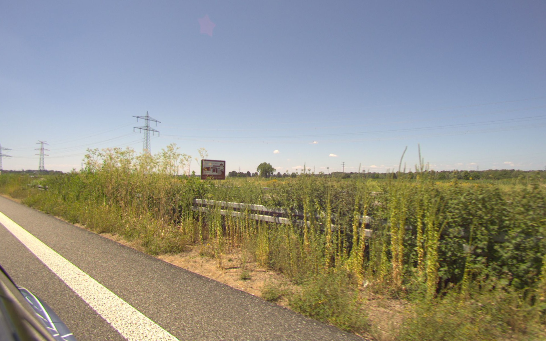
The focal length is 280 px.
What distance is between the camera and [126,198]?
26.8ft

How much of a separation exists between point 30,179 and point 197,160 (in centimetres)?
2093

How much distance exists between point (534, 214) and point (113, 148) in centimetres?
980

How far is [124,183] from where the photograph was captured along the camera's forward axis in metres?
8.41

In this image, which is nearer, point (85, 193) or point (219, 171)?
point (85, 193)

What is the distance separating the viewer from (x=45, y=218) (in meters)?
9.63

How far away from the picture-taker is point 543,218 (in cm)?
289

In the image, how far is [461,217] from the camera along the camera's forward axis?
11.2 ft

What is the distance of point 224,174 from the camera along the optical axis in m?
41.9

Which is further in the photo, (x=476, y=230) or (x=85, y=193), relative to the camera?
(x=85, y=193)

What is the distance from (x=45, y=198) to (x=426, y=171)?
52.7 feet

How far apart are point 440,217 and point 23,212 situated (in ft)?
47.2

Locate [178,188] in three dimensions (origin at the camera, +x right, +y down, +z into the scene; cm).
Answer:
(-233, 48, 731)

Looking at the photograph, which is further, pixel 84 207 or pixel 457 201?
pixel 84 207

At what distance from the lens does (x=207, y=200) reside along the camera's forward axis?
666 cm

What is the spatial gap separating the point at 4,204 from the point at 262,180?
53.4 feet

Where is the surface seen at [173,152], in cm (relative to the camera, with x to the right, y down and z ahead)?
(-235, -41, 696)

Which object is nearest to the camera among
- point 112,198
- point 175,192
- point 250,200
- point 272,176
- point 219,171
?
point 272,176

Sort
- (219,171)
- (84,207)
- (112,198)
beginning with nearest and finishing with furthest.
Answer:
(112,198) < (84,207) < (219,171)

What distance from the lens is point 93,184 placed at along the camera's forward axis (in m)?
9.82

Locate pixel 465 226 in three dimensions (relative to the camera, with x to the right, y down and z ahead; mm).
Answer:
(2308, 654, 3319)

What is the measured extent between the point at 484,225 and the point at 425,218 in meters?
0.60

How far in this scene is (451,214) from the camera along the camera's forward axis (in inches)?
129
